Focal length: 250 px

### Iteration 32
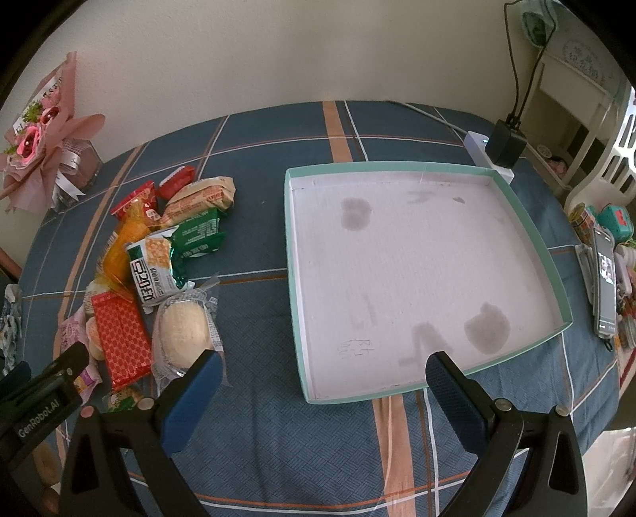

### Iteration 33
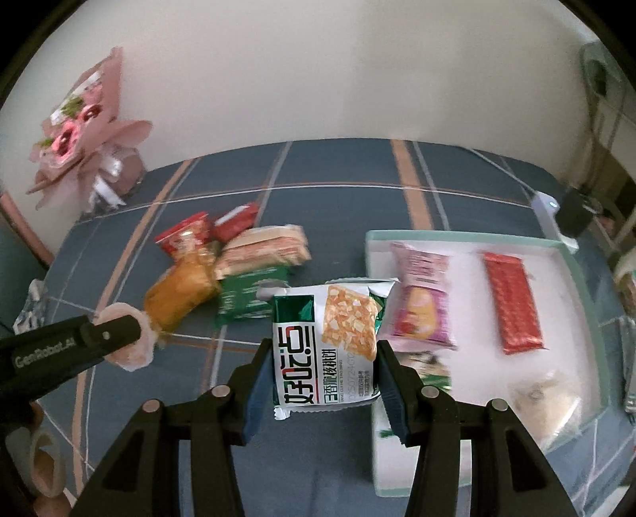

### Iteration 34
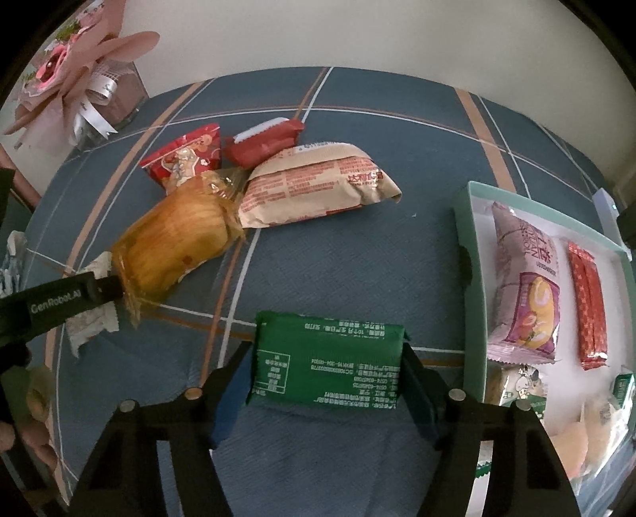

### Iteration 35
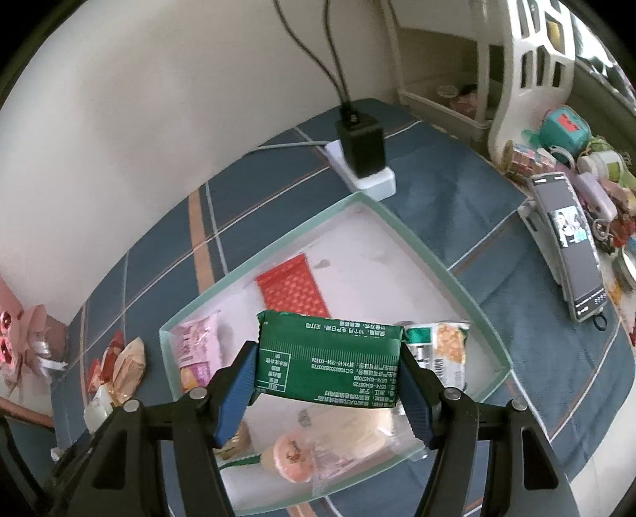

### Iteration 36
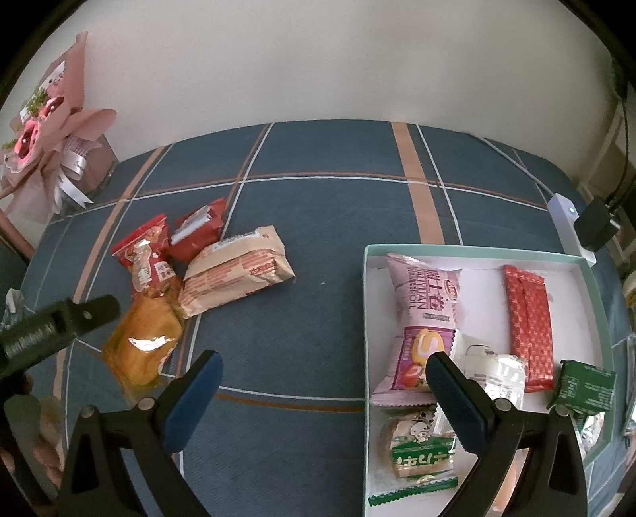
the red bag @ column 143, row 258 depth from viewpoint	179 mm
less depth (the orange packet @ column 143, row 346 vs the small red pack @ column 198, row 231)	the orange packet
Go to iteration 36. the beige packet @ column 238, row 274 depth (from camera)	166 mm
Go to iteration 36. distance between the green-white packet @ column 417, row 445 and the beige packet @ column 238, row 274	166 mm
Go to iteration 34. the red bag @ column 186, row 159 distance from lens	142 mm
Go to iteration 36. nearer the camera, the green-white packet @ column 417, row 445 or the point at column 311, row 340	the green-white packet @ column 417, row 445
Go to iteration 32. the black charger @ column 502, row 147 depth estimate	233 mm
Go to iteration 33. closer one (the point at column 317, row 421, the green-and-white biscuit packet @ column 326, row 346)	the green-and-white biscuit packet @ column 326, row 346
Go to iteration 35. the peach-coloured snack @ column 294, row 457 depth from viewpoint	157 mm
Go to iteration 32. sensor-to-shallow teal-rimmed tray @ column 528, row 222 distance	217 mm
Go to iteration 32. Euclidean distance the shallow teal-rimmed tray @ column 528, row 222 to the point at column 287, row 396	329 mm
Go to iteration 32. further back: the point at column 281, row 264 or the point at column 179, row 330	the point at column 281, row 264
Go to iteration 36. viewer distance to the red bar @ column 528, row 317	157 mm
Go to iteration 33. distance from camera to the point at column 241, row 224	240 mm
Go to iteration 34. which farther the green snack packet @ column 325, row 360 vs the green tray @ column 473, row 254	the green tray
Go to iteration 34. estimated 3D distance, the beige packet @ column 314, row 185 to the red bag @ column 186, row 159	100 mm
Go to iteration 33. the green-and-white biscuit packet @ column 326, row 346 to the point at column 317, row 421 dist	110 mm
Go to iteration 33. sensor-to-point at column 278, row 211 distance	303 mm
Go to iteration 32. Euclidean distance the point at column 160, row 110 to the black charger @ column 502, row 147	627 mm
